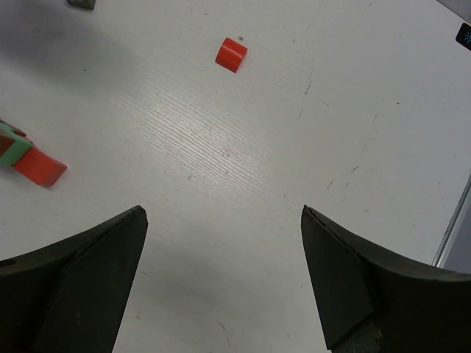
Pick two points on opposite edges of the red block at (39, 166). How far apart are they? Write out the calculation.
Actual size ≈ 3.0 cm
Edge pixels: (31, 179), (47, 156)
Size in the image = √((47 − 31)² + (179 − 156)²) = 28 px
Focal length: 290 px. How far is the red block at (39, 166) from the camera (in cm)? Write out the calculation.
Depth = focal length × actual size / size in the image = 290 × 3.0 / 28 = 31.1 cm
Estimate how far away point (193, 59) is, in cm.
37.2
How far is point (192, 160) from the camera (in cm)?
36.5
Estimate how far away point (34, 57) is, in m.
0.344
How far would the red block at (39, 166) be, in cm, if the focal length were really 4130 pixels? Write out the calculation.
Depth = focal length × actual size / size in the image = 4130 × 3.0 / 28 = 442.5 cm
